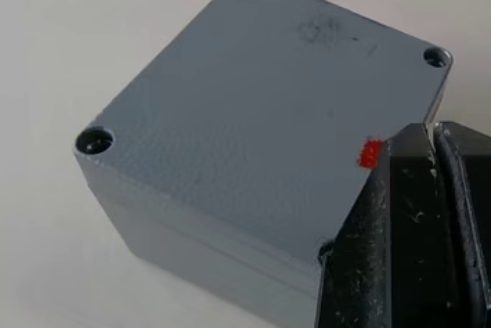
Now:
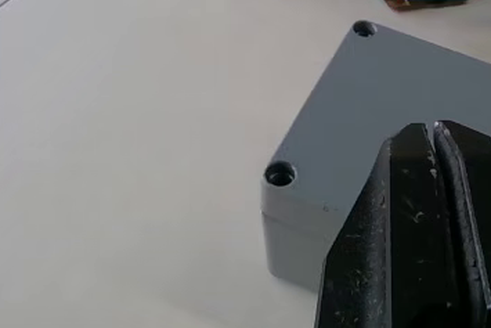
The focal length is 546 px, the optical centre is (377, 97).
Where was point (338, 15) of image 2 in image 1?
out of view
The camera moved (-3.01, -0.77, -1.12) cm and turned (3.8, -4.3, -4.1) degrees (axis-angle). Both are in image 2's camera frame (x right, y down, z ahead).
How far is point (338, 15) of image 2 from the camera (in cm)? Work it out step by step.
Same point in image 1: out of view, so can't triangulate
Estimated depth ≈ 26.5 cm
